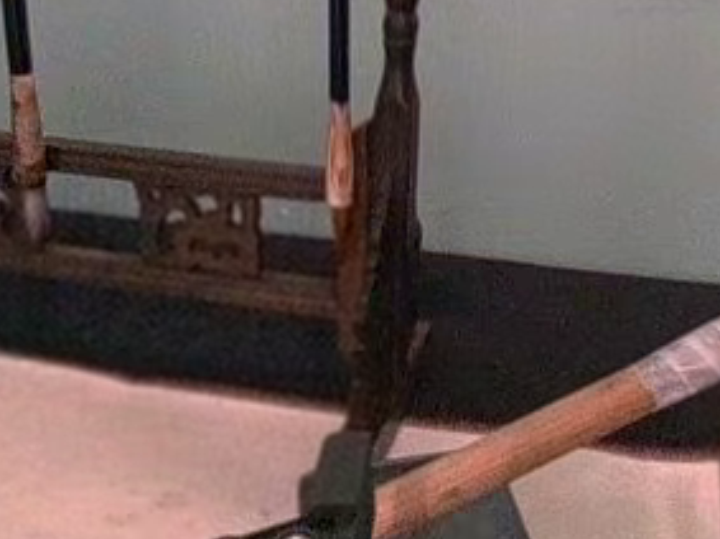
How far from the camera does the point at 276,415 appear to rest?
42.2cm

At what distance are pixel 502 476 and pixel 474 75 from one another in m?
0.29

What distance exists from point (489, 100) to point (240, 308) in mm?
162

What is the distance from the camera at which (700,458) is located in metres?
0.38

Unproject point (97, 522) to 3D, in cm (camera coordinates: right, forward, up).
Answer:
(-8.7, 37.4, -8.5)

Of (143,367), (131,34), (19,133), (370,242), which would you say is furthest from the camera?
(131,34)

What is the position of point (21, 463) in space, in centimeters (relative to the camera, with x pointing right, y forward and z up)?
(-12.2, 40.5, -7.0)

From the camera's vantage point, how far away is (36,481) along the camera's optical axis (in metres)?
0.39

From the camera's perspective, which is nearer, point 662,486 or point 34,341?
point 662,486

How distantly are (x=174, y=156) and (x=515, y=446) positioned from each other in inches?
7.50

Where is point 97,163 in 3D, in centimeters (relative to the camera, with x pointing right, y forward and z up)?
(-9.7, 39.6, 4.1)

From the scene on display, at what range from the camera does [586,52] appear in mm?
484

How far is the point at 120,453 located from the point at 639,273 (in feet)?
0.90

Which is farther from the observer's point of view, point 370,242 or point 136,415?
point 136,415

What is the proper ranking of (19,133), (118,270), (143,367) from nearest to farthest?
(19,133) → (118,270) → (143,367)

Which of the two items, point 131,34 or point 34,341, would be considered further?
point 131,34

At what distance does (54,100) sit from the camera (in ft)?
1.94

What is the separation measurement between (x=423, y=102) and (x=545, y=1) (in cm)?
8.5

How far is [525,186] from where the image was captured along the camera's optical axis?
0.53 metres

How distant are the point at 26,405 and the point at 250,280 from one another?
0.11m

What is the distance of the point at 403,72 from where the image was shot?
34.3 cm

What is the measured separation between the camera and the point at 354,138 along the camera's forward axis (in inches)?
13.91

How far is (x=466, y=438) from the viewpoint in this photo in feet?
1.32
